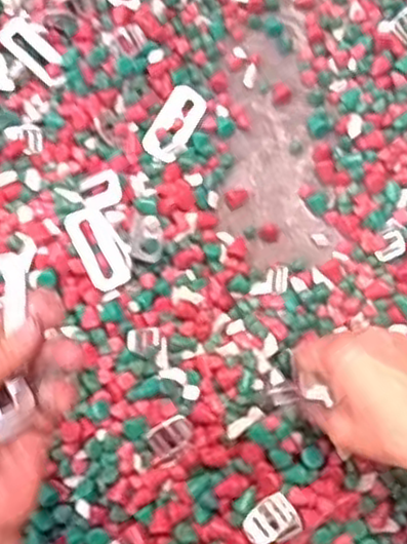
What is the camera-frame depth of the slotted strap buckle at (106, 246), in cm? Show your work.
Edges: (81, 209), (120, 286)
Actual span across the line of sight ~ 6.1 cm
Apparent span = sqrt((120 - 81)**2 + (286 - 209)**2) = 86 px
Focal length ~ 740 px
Depth = focal length * actual span / apparent span = 740 * 6.1 / 86 = 52.5 cm
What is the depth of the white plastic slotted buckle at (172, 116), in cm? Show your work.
Edges: (196, 91), (155, 159)
Actual span across the line of sight ~ 6.0 cm
Apparent span = sqrt((196 - 155)**2 + (159 - 91)**2) = 79 px
Depth = focal length * actual span / apparent span = 740 * 6.0 / 79 = 56.2 cm
